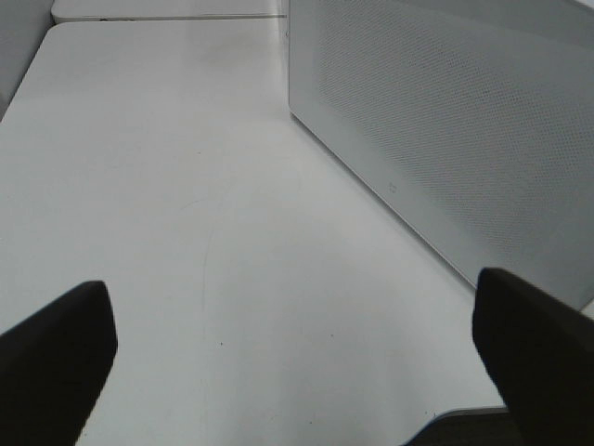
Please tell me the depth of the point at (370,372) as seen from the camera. 14.3 inches.
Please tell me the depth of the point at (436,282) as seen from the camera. 16.3 inches.
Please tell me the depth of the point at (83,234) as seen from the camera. 17.6 inches.
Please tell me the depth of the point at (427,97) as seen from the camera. 13.8 inches.
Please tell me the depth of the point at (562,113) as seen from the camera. 10.4 inches.
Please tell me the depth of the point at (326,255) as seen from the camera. 17.1 inches.
